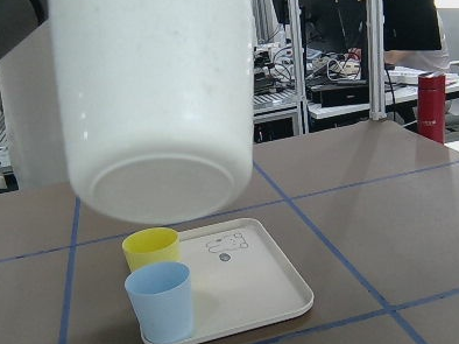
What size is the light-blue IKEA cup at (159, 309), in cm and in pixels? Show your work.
Real size ≈ 9.9 cm
Opposite edges: (155, 262), (163, 343)
Size in pixels = sqrt((163 - 155)^2 + (343 - 262)^2) = 81 px
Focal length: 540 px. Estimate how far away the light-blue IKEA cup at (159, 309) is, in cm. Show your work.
Distance from the camera = focal length * real size / size in pixels = 540 * 9.9 / 81 = 66.0 cm
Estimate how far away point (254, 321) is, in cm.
66.3
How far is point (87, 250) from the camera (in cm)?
92.5
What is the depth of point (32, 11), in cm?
50.6
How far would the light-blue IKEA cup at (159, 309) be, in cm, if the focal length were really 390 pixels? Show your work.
Distance from the camera = focal length * real size / size in pixels = 390 * 9.9 / 81 = 47.7 cm
